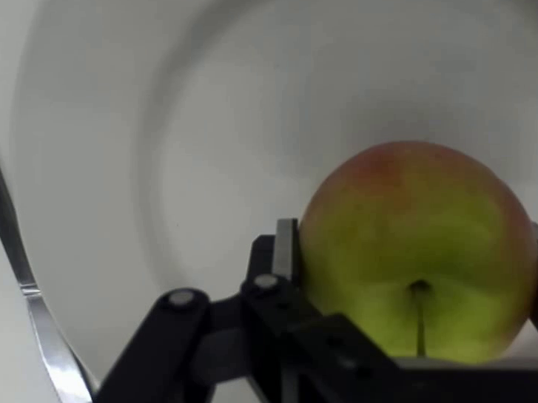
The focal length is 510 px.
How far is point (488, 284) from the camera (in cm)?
13.0
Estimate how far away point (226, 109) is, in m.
0.18
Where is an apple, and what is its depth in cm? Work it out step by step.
Position in the image: (417, 235)
Edge pixels: (320, 185), (527, 318)
Apparent span = sqrt((527 - 320)^2 + (318 - 185)^2) = 246 px
Physical span: about 6.7 cm
Distance from the camera = focal length * physical span / apparent span = 510 * 6.7 / 246 = 13.9 cm
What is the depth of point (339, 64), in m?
0.17
